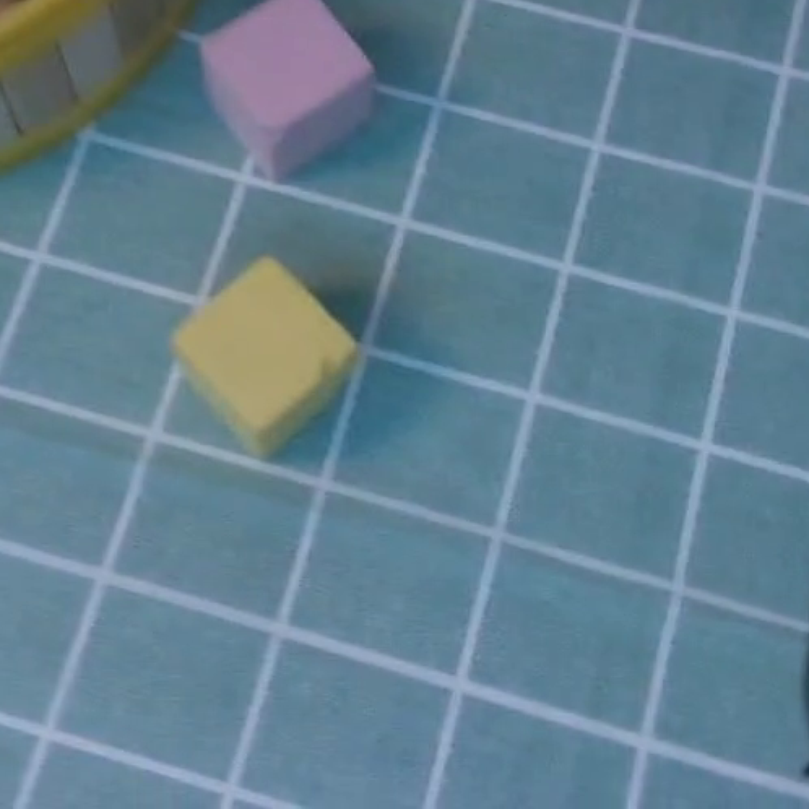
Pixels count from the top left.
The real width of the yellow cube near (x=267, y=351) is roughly 1.5 inches.
